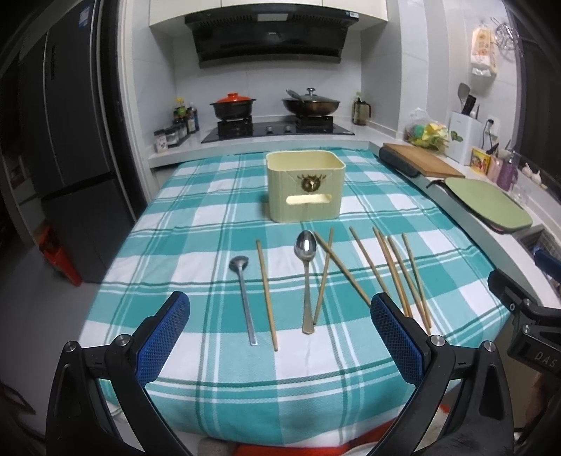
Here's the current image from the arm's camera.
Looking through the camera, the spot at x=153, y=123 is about 32.8 inches away.
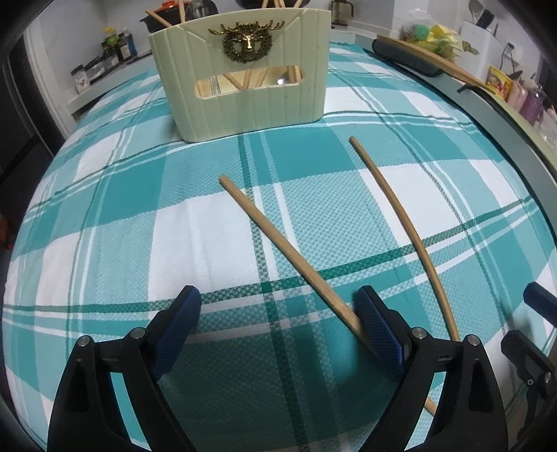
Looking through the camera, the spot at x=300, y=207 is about 5.7 inches away.
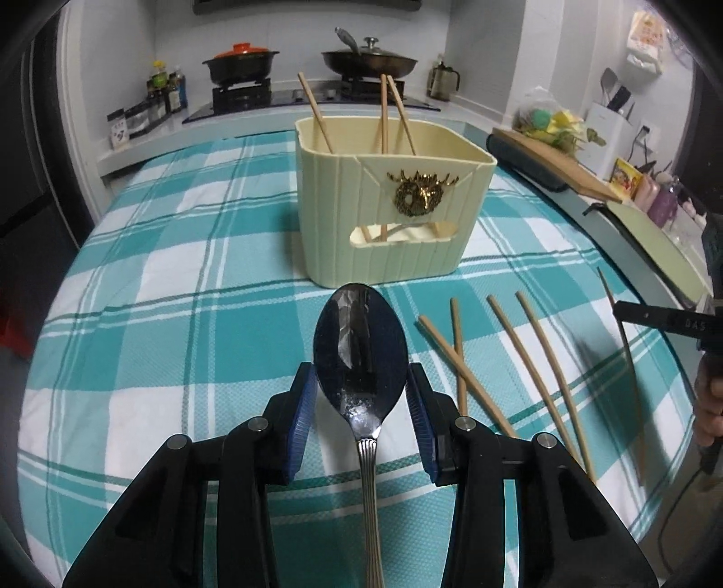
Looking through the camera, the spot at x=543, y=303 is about 10.2 inches away.
